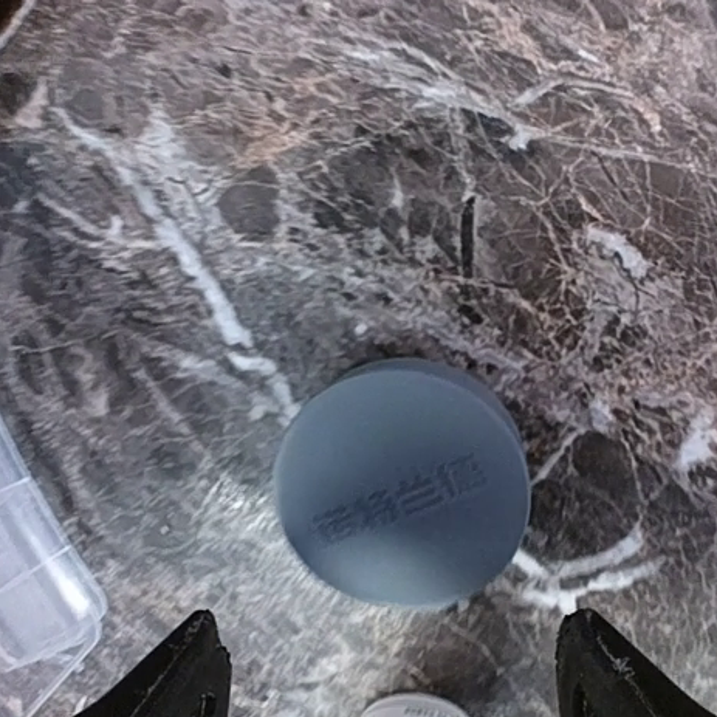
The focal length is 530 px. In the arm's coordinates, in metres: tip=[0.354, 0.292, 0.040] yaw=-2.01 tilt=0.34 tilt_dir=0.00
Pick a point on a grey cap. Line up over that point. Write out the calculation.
Grey cap: pixel (403, 482)
Going straight down, the gripper lands at: (400, 616)
Error right in the image ≈ 0.001 m
Error up in the image ≈ 0.031 m
Image right, in the arm's axes = (cos(yaw), sin(yaw)) = (cos(-2.01), sin(-2.01)) = (-0.425, -0.905)
Image up, in the arm's axes = (-sin(yaw), cos(yaw)) = (0.905, -0.425)
Move = error right * image right + error up * image up = 0.001 * (-0.425, -0.905) + 0.031 * (0.905, -0.425) = (0.028, -0.014) m
Goal = tip + move = (0.354, 0.292) + (0.028, -0.014) = (0.382, 0.278) m
Distance to move = sqrt(0.028^2 + (-0.014)^2) = 0.031 m
Lined up before moving (within 0.02 m)? 0.031 >= 0.02, so no
